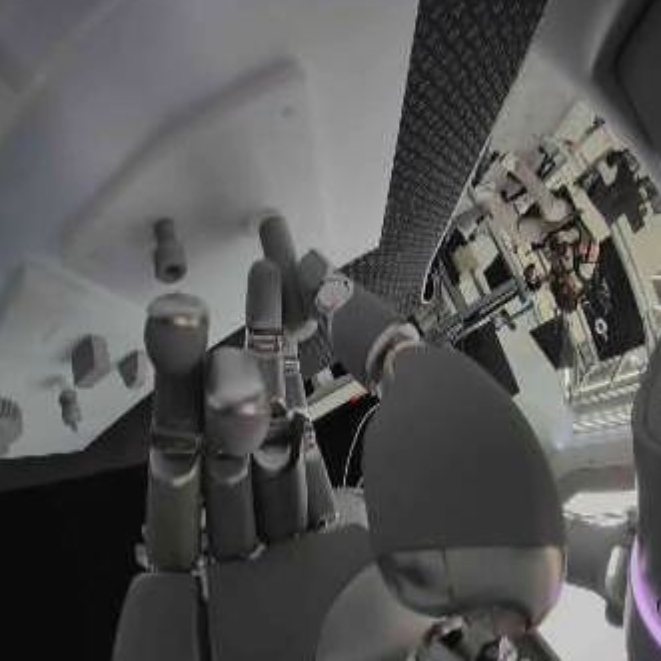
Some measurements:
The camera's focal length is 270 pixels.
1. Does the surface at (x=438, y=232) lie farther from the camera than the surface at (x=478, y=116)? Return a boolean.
true
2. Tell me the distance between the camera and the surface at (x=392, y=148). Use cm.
14.2
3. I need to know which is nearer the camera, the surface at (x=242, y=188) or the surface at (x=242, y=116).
surface at (x=242, y=116)
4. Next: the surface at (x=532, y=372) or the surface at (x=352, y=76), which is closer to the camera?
surface at (x=352, y=76)
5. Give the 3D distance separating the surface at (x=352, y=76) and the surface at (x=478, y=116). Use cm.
11.1
